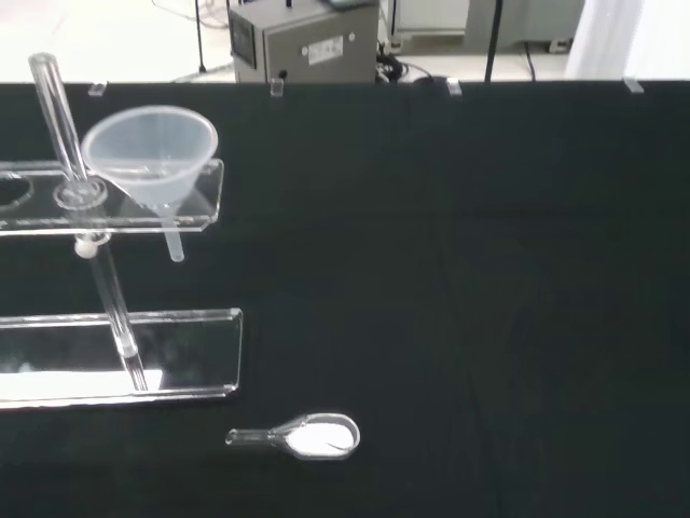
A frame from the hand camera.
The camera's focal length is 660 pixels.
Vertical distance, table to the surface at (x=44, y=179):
7.3 inches.
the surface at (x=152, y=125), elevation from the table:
8.4 inches.
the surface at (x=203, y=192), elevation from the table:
7.4 inches.
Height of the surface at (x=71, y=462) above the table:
0.0 inches.
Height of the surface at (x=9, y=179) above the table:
7.0 inches.
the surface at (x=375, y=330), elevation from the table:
0.0 inches.
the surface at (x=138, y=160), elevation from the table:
7.6 inches.
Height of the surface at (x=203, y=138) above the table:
8.5 inches.
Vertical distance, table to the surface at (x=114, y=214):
7.2 inches.
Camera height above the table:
18.6 inches.
